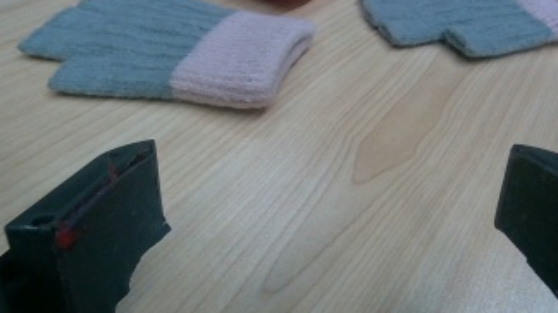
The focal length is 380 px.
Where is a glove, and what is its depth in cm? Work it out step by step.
Pixel: (154, 45)
Opposite edges: (31, 34), (298, 57)
Span in the image = √((298 - 31)² + (57 - 34)²) = 268 px
Actual span ≈ 15.8 cm
Depth = focal length × actual span / span in the image = 380 × 15.8 / 268 = 22.4 cm
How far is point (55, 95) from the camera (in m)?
0.192
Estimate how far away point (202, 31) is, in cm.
21.5
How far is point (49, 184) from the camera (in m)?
0.151
